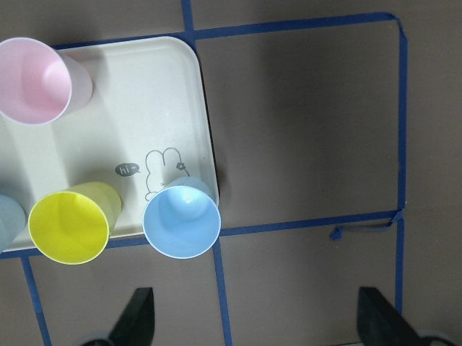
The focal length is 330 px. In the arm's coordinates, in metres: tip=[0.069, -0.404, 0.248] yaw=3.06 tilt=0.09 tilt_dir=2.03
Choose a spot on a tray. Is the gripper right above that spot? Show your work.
Tray: pixel (140, 136)
Going straight down, the gripper lands at: (235, 183)
Error right in the image: about -0.109 m
Error up in the image: about 0.060 m
Image right, in the arm's axes = (cos(yaw), sin(yaw)) = (cos(3.06), sin(3.06)) = (-0.997, 0.082)
Image up, in the arm's axes = (-sin(yaw), cos(yaw)) = (-0.082, -0.997)
Move = error right * image right + error up * image up = -0.109 * (-0.997, 0.082) + 0.060 * (-0.082, -0.997) = (0.104, -0.069) m
Target = tip + move = (0.069, -0.404) + (0.104, -0.069) = (0.173, -0.473) m
Distance to move = sqrt(0.104^2 + (-0.069)^2) = 0.125 m
Lined up (within 0.02 m)? 0.125 >= 0.02, so no
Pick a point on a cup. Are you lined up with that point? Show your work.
Cup: pixel (73, 220)
Going straight down, the gripper lands at: (235, 183)
Error right in the image: about -0.185 m
Error up in the image: about -0.030 m
Image right, in the arm's axes = (cos(yaw), sin(yaw)) = (cos(3.06), sin(3.06)) = (-0.997, 0.082)
Image up, in the arm's axes = (-sin(yaw), cos(yaw)) = (-0.082, -0.997)
Move = error right * image right + error up * image up = -0.185 * (-0.997, 0.082) + (-0.030) * (-0.082, -0.997) = (0.187, 0.015) m
Target = tip + move = (0.069, -0.404) + (0.187, 0.015) = (0.256, -0.389) m
Distance to move = sqrt(0.187^2 + 0.015^2) = 0.188 m
Lined up (within 0.02 m)? 0.188 >= 0.02, so no
